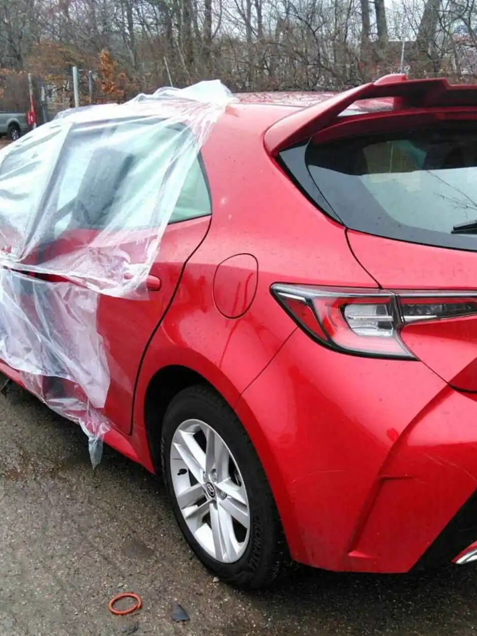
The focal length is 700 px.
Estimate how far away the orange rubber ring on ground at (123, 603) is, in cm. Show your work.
Edges: (108, 604), (142, 604)
Physical size ≈ 12.5 cm
Size in the image = 142 - 108 = 34 px
Distance = focal length × physical size / size in the image = 700 × 12.5 / 34 = 257.4 cm
